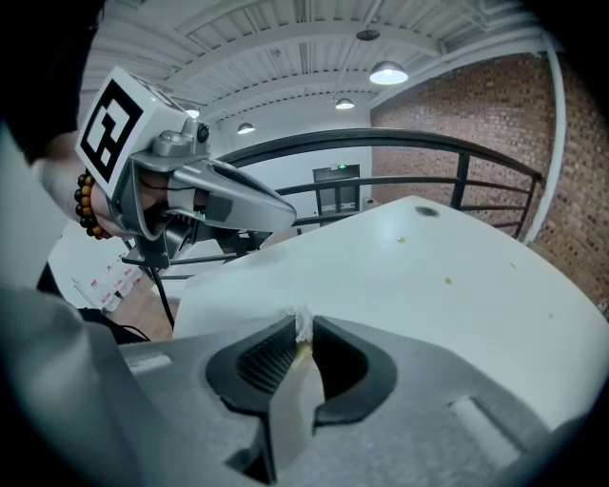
Estimate how far from the lens the spot at (371,313) is. Give it in cm. No need to be exact. Tell me briefly.
The spot at (371,313) has a depth from the camera of 13 centimeters.

Judging from the image, how far is the spot at (381,125) from the spot at (316,179), in cm? No need to be exact. Tell me briefly.
As the crow flies, the spot at (381,125) to the spot at (316,179) is 310 centimeters.

Checking: how far is the spot at (371,313) from the spot at (390,308), in cm? No need to be exact. Tell me briefly.
The spot at (371,313) and the spot at (390,308) sit about 2 centimeters from each other.

how far away is the spot at (348,224) from the camera in this shot
Give it in cm. No need to be exact. Tell me briefly.
Relative to the camera, the spot at (348,224) sits at a depth of 28 centimeters.

Okay, how far behind the spot at (204,164) does the spot at (316,179) sit, in cm? No need to be exact. Tell me briefly.
Depth-wise, the spot at (316,179) exceeds the spot at (204,164) by 549 centimeters.

How far is the spot at (204,164) to the spot at (208,214), in cm? No need to be exact. Tell me briefly.
The spot at (204,164) and the spot at (208,214) are 5 centimeters apart.

Compute the depth of the spot at (390,308) in camera coordinates. Give it in cm. No need to be exact. Tell me briefly.
The distance between the lens and the spot at (390,308) is 13 centimeters.

Report the depth value at the spot at (381,125). Give it in cm. No need to be exact. Tell me briefly.
The z-distance from the camera to the spot at (381,125) is 352 centimeters.

